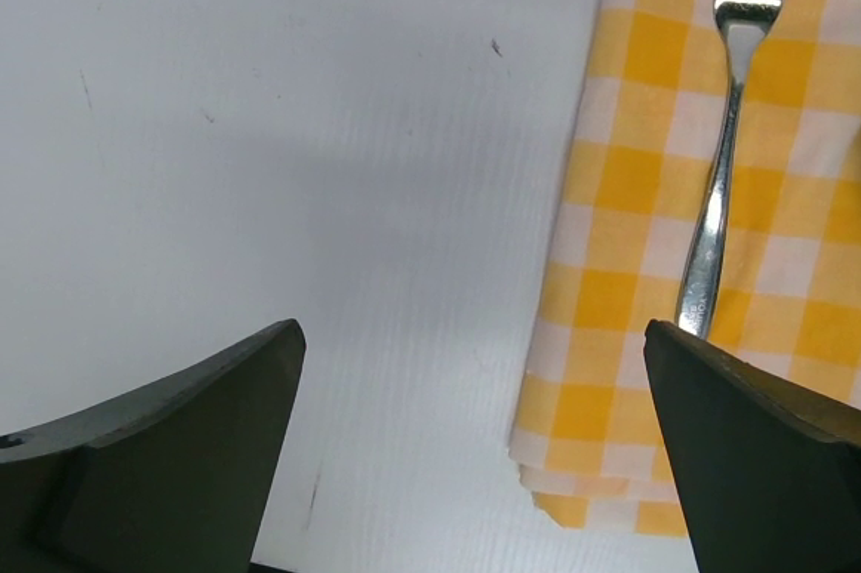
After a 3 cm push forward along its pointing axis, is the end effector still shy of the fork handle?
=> yes
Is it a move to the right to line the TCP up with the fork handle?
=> yes
